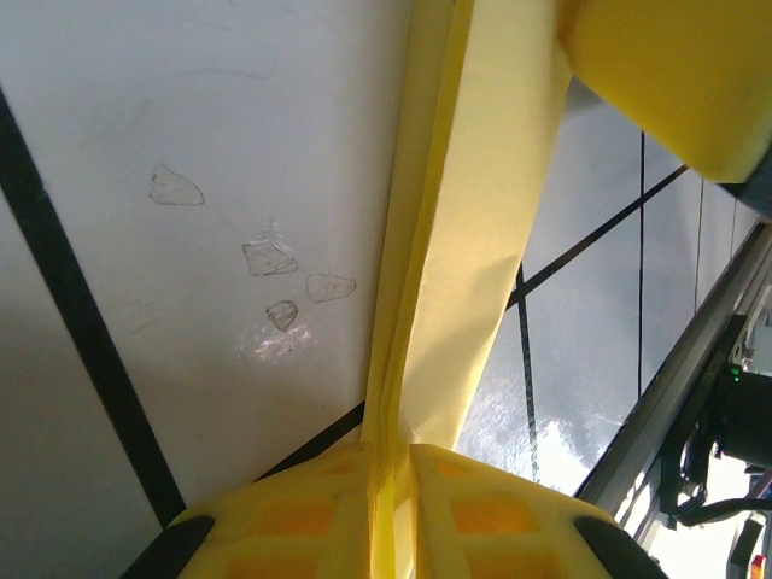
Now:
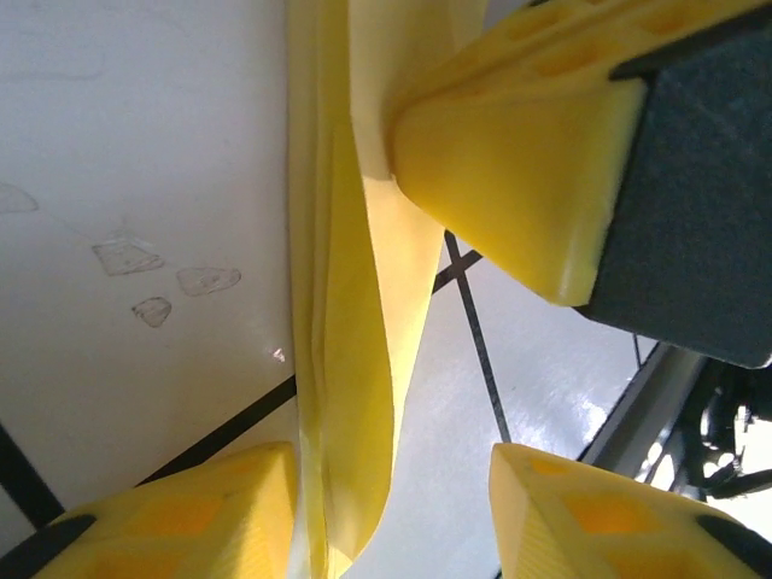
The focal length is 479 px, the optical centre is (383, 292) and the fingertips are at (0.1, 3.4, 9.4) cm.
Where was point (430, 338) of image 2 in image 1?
[491, 358]
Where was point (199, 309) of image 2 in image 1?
[319, 316]
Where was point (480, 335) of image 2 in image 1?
[528, 359]
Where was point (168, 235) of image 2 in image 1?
[304, 240]
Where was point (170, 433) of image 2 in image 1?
[280, 436]
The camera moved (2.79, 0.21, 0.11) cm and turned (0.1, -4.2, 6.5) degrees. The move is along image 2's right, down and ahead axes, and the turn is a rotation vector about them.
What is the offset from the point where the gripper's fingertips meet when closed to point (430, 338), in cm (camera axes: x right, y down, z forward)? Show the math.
Same point in image 1: (491, 358)
Lens distortion: small
Corrected for the turn = (491, 358) rotated by (-0.1, 4.2, -6.5) degrees = (536, 345)
Shift in x = 536 - 430 = 106 px
Pixels from centre = 536 - 383 = 153 px
Depth = (focal length × move right - pixels from centre × move ahead) / shift = (479 × 2.79 - 153 × 0.11) / 106 = (1336.41 - 16.83) / 106 = 1319.58 / 106 = 12.4 cm
Right of the camera = (x - centre x) × depth / focal length = (430 - 383) × 12.4 / 479 = 1.2 cm
Down from the camera = (y - centre y) × depth / focal length = (338 - 292) × 12.4 / 479 = 1.2 cm
Offset = (right, down, depth) - fingertips = (1.2, 1.2, 12.4) - (0.1, 3.4, 9.4) = (1.1, -2.2, 3.0) cm
Between the fingers? no
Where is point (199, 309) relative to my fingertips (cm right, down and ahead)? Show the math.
Same point in image 1: (319, 316)
Lens distortion: small
Corrected for the turn = (319, 316) rotated by (-0.1, 4.2, -6.5) degrees = (358, 322)
Shift in x = 358 - 199 = 159 px
Pixels from centre = 358 - 383 = -25 px
Depth = (focal length × move right - pixels from centre × move ahead) / shift = (479 × 2.79 - (-25) × 0.11) / 159 = (1336.41 - (-2.75)) / 159 = 1339.16 / 159 = 8.4 cm
Right of the camera = (x - centre x) × depth / focal length = (199 - 383) × 8.4 / 479 = -3.2 cm
Down from the camera = (y - centre y) × depth / focal length = (309 - 292) × 8.4 / 479 = 0.3 cm
Offset = (right, down, depth) - fingertips = (-3.2, 0.3, 8.4) - (0.1, 3.4, 9.4) = (-3.3, -3.1, -1.0) cm
Between the fingers? no
